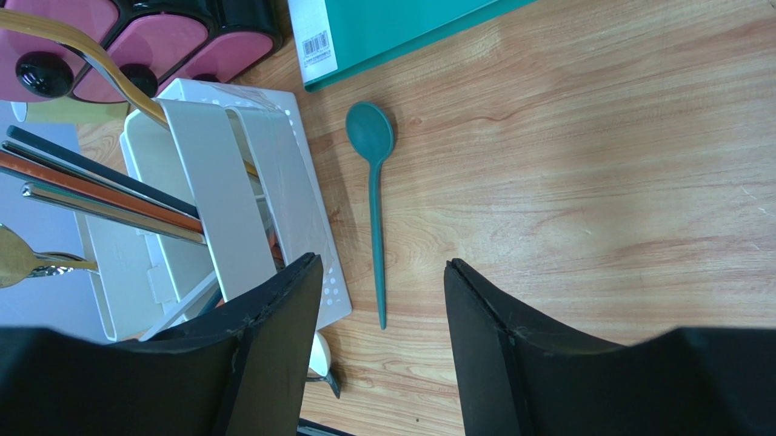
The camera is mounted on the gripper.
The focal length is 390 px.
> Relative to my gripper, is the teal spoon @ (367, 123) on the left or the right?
left
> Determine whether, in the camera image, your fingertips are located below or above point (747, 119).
below
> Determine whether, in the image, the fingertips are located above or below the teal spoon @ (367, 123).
below
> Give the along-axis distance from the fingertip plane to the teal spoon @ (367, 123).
5.9 inches
